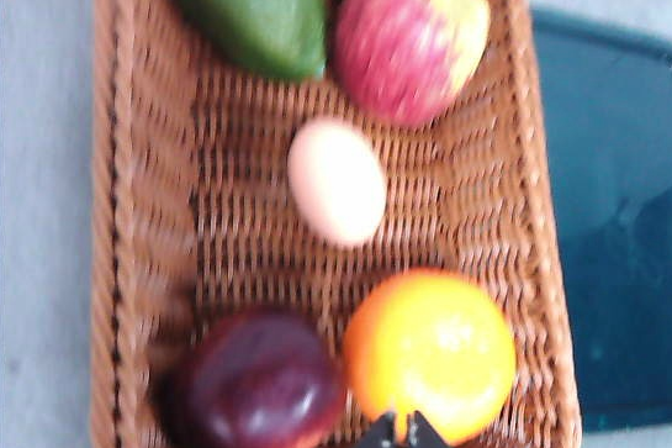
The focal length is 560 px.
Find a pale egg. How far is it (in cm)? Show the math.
Position in the image: (337, 182)
Edges: (310, 120), (365, 242)
Span in pixels = sqrt((365 - 310)**2 + (242 - 120)**2) = 134 px
Physical span ~ 6.1 cm
Distance = focal length * physical span / span in pixels = 560 * 6.1 / 134 = 25.5 cm
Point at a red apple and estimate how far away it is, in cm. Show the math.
Position in the image: (409, 52)
Edges: (331, 63), (479, 63)
Span in pixels = 479 - 331 = 148 px
Physical span ~ 7.2 cm
Distance = focal length * physical span / span in pixels = 560 * 7.2 / 148 = 27.2 cm
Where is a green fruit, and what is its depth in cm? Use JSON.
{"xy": [262, 31], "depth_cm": 24.5}
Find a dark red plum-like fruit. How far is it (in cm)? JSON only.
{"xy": [254, 391], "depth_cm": 20.0}
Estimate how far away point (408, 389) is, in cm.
22.8
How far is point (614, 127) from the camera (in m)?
0.39
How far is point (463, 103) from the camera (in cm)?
31.0
